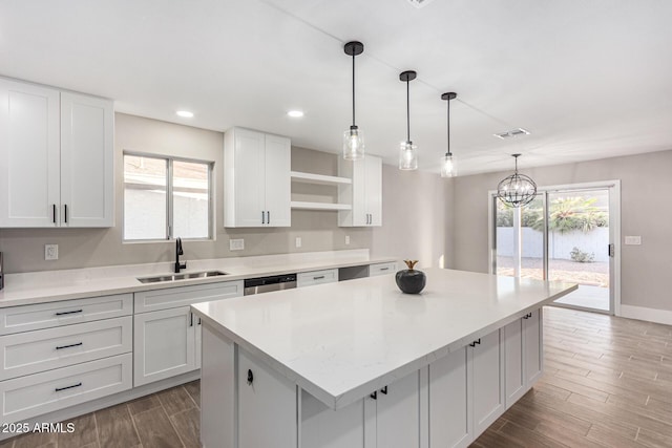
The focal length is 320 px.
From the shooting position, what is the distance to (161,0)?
1.51 metres

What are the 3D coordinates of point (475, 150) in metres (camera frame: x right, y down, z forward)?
(1.95, -1.03, 4.53)

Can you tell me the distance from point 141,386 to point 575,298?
20.5 ft

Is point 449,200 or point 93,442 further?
point 449,200

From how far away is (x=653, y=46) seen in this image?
1886 millimetres

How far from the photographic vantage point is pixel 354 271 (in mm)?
4312

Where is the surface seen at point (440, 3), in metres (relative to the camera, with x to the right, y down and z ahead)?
(0.50, -1.05, 1.54)

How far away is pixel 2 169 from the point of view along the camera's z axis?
7.36 feet

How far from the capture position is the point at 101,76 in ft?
7.36

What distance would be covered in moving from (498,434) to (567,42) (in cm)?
248

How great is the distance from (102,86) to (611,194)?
6541 mm

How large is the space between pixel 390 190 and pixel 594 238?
335cm

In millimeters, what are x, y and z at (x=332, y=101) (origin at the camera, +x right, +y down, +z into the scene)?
(-31, -1035, 2717)

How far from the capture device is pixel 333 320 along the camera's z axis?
1.61 metres

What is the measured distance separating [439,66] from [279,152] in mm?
2069

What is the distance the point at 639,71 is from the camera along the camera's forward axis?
7.21 ft

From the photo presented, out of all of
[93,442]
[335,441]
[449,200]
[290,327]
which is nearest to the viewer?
[335,441]

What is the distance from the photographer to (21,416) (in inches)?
83.5

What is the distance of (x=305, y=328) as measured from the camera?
1478 mm

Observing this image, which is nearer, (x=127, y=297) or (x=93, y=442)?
(x=93, y=442)

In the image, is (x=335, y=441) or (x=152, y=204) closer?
(x=335, y=441)

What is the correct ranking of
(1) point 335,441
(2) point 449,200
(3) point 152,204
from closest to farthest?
(1) point 335,441 < (3) point 152,204 < (2) point 449,200

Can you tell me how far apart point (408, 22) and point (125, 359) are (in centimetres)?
301
